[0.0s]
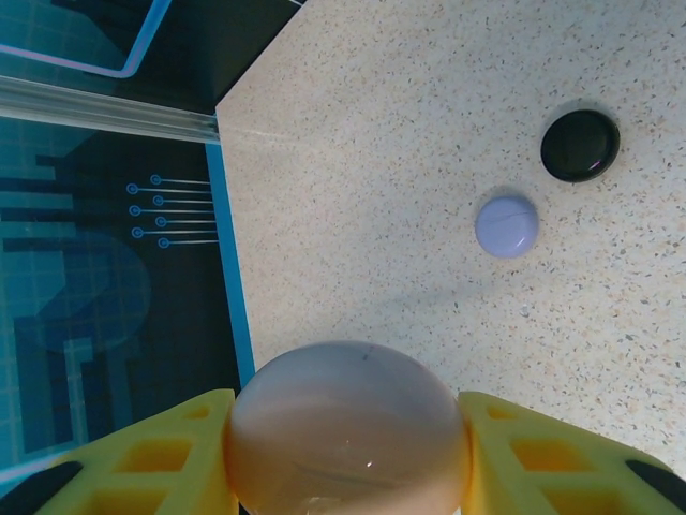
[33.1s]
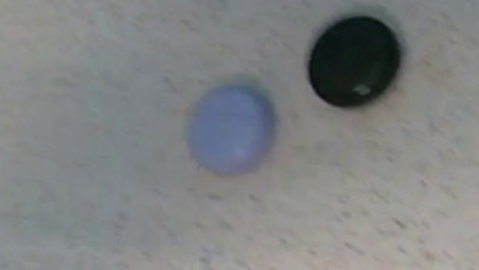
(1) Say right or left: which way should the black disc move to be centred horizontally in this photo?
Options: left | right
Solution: left
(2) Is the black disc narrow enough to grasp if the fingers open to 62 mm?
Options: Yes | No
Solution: Yes
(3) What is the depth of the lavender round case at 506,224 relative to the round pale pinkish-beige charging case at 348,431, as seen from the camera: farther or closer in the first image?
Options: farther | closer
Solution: farther
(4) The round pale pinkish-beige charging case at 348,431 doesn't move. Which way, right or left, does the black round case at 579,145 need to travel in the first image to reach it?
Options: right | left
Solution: left
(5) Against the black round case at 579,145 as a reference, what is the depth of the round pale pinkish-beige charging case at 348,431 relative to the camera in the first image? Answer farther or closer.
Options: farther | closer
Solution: closer
